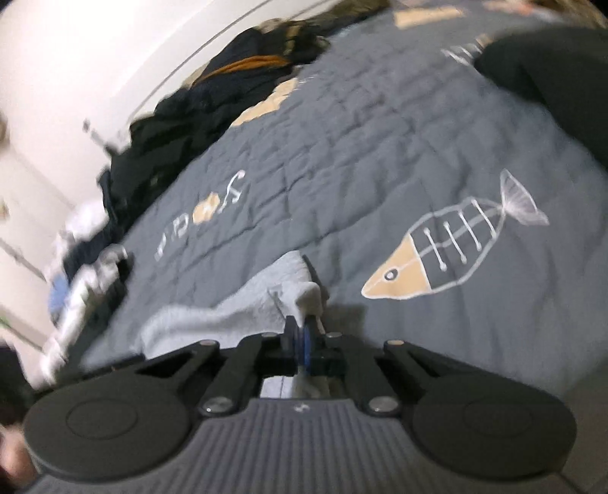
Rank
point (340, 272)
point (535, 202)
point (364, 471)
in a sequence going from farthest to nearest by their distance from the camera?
point (340, 272) > point (535, 202) > point (364, 471)

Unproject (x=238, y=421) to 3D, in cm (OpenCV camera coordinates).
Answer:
(-1.3, 3.5, 5.2)

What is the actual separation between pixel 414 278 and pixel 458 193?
0.239ft

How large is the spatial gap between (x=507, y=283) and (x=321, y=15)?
1.43 meters

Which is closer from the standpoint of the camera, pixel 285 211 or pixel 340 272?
pixel 340 272

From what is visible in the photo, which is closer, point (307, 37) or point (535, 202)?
point (535, 202)

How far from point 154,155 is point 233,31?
3.409 feet

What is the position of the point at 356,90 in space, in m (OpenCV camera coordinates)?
(0.084, -0.253, 0.375)

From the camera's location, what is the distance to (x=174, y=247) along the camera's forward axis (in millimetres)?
422

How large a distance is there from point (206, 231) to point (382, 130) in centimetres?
26.5

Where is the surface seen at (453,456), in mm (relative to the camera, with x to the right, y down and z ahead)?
(28, 37, 37)

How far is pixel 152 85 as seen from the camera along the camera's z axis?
4.306ft

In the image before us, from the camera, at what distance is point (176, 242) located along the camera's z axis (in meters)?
0.43

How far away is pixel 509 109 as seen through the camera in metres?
0.18

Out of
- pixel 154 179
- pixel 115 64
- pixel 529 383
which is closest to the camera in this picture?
pixel 529 383

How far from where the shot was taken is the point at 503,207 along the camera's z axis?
0.486 feet

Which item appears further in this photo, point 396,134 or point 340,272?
point 396,134

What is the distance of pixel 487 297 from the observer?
0.425 ft

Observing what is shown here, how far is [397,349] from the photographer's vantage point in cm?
8.6

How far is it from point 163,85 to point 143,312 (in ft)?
5.16

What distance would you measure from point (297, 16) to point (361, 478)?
165.9cm

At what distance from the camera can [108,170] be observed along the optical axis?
69.8cm

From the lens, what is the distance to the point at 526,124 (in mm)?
165
